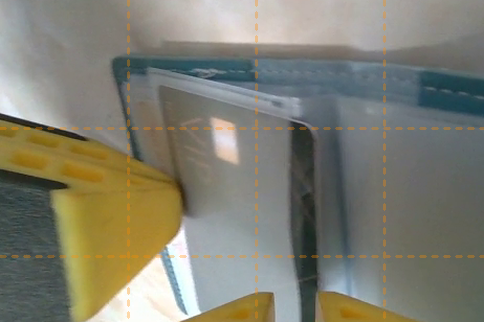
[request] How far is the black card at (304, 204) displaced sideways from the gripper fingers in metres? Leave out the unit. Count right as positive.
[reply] 0.002
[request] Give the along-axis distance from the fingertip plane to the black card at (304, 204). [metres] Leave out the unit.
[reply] 0.012
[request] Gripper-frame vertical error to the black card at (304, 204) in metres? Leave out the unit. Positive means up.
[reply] 0.021
